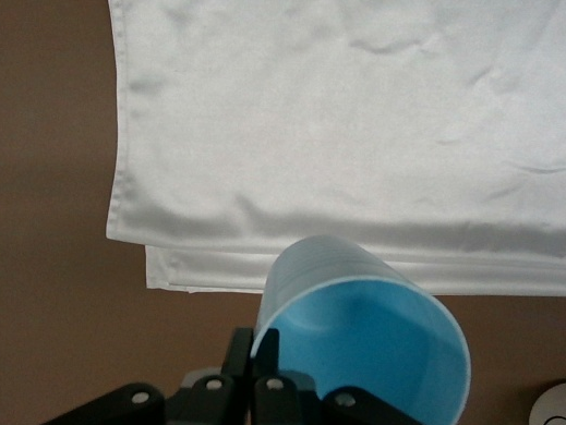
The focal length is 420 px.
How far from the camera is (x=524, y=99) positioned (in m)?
0.377

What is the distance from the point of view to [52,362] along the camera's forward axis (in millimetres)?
458

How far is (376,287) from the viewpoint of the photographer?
0.216 m

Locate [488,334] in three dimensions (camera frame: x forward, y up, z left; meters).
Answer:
(0.413, -0.119, -0.200)

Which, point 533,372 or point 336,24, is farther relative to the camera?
point 533,372

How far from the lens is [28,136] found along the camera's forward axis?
426 mm

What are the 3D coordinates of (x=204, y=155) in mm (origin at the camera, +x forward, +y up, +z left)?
(408, 56, 76)

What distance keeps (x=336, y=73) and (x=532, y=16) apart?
17.7 centimetres

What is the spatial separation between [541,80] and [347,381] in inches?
13.14

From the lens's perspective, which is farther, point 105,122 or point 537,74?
point 105,122

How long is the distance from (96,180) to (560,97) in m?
0.446

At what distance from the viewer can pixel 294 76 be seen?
0.392 metres

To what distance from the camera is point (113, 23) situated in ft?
1.295

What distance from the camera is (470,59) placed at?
0.376 metres

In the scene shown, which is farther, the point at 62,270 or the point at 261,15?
the point at 62,270

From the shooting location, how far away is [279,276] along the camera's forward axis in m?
0.186

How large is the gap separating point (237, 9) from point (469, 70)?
0.720 feet

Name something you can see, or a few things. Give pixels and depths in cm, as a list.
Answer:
- blue cup (365,343): 20.7 cm
